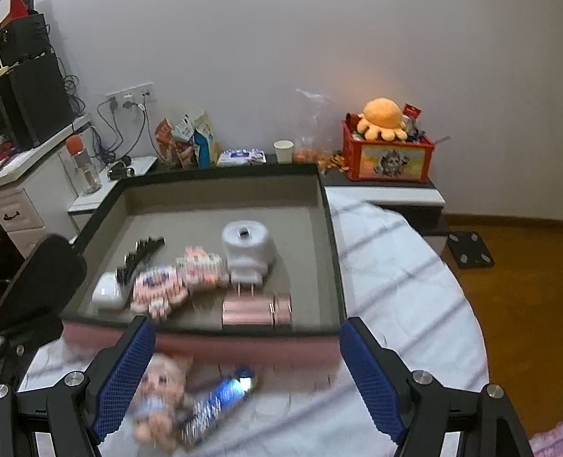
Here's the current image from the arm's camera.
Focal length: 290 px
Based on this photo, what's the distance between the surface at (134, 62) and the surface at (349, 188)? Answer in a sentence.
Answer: The surface at (349, 188) lies at a distance from the surface at (134, 62) of about 100.1 cm.
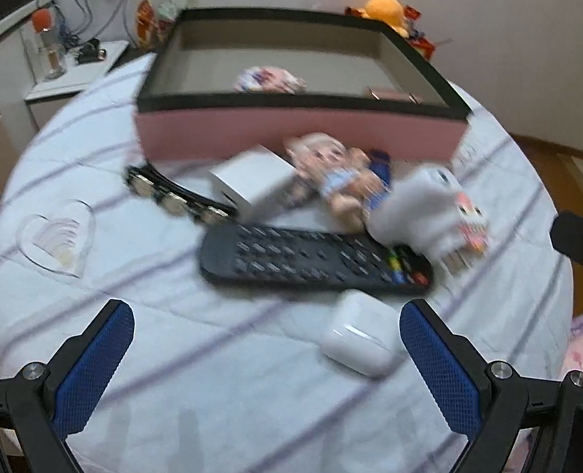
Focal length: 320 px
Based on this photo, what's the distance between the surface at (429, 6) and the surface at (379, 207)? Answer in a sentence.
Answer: The surface at (379, 207) lies at a distance from the surface at (429, 6) of about 131.8 cm.
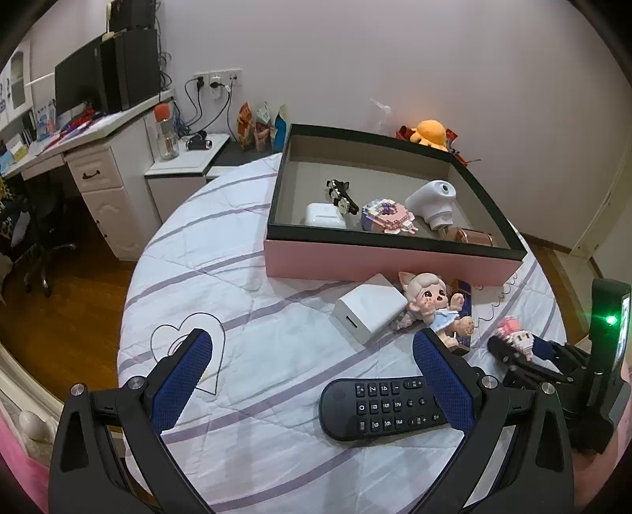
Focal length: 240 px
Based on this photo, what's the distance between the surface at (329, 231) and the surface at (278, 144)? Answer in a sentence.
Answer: The surface at (278, 144) lies at a distance from the surface at (329, 231) of about 96.9 cm.
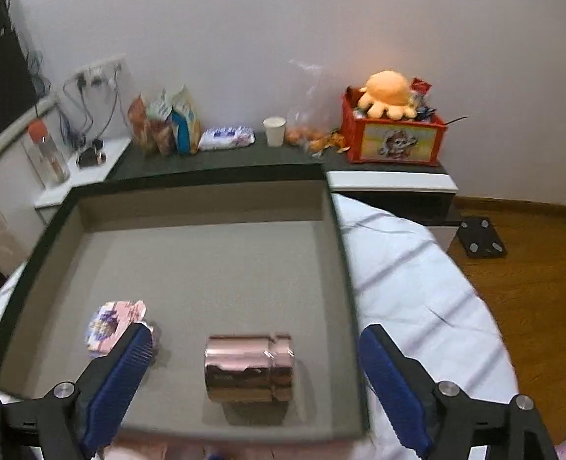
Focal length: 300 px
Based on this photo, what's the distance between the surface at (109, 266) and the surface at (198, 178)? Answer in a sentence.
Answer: The surface at (198, 178) lies at a distance from the surface at (109, 266) of about 12.8 cm.
